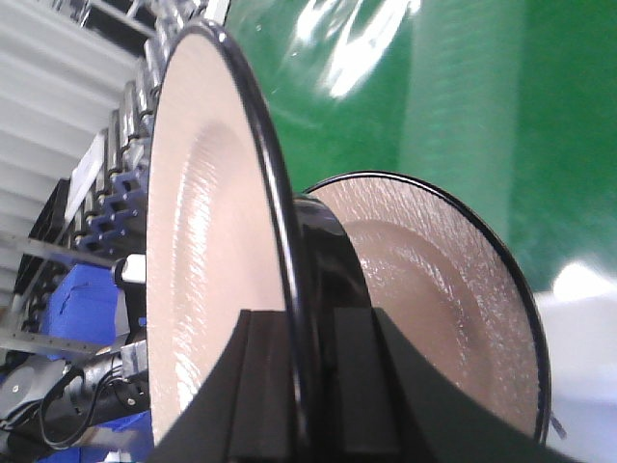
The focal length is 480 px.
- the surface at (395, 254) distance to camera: 24.8 centimetres
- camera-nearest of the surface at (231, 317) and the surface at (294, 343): the surface at (294, 343)
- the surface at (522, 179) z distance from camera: 48.2 centimetres
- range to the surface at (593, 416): 33.7 centimetres
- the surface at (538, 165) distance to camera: 47.3 centimetres
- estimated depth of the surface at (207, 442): 7.0 centimetres
